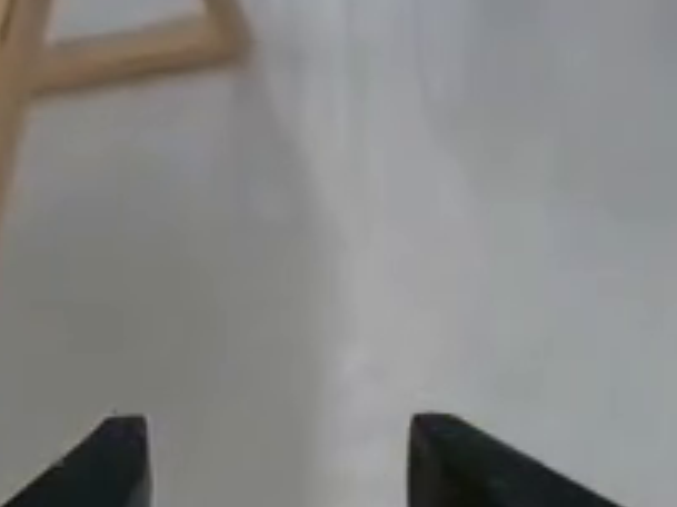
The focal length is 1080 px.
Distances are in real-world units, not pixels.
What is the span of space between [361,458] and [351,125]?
138 millimetres

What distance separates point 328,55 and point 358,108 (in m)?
0.03

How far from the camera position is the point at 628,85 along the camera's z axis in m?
0.40

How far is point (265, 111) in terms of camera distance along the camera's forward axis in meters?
0.44

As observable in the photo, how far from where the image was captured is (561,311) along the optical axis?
35.8 centimetres

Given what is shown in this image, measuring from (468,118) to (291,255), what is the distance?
3.29 inches

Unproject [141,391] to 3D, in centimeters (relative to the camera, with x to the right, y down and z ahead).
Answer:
(-7.0, 4.9, 37.5)

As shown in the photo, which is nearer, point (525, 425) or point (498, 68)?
point (525, 425)

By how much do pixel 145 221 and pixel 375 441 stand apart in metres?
0.13

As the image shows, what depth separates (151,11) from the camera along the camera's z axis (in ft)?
1.58

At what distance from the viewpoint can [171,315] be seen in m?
0.39

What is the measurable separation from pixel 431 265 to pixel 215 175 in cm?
9.8

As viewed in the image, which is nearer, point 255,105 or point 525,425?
point 525,425

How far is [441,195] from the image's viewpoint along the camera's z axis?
39.4cm

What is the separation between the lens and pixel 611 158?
388 mm

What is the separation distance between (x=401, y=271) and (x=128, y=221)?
113 millimetres

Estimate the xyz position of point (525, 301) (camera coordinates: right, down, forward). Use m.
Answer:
(0.059, 0.016, 0.363)

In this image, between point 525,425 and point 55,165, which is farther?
point 55,165

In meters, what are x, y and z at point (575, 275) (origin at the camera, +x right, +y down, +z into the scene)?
(0.075, 0.007, 0.365)

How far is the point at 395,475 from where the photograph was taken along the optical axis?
337mm

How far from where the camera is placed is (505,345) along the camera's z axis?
35.6 centimetres
